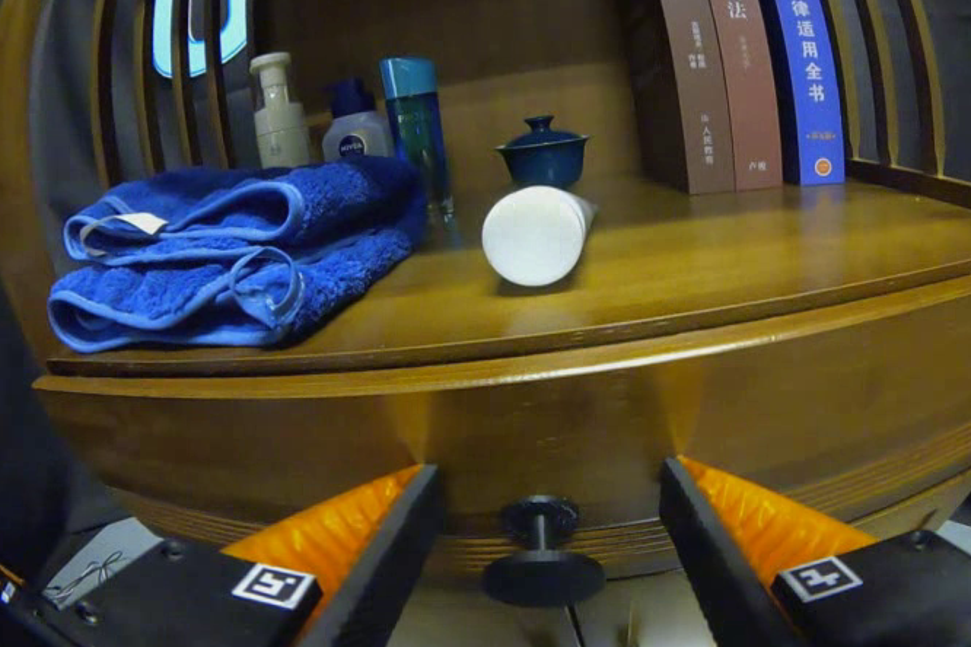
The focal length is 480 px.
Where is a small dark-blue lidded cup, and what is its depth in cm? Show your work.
Pixel: (543, 152)
Endpoints: (497, 150), (583, 153)
Apparent size = sqrt((583 - 497)**2 + (153 - 150)**2) = 86 px
True size ~ 6.4 cm
Depth = focal length * true size / apparent size = 480 * 6.4 / 86 = 35.7 cm
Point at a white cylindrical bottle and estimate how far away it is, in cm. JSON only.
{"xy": [537, 235], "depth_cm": 16.4}
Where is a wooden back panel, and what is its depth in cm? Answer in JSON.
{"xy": [478, 29], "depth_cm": 40.9}
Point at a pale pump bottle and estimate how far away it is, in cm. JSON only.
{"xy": [279, 112], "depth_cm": 32.3}
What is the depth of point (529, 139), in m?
0.351
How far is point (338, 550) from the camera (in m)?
0.085
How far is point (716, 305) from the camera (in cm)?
13.5
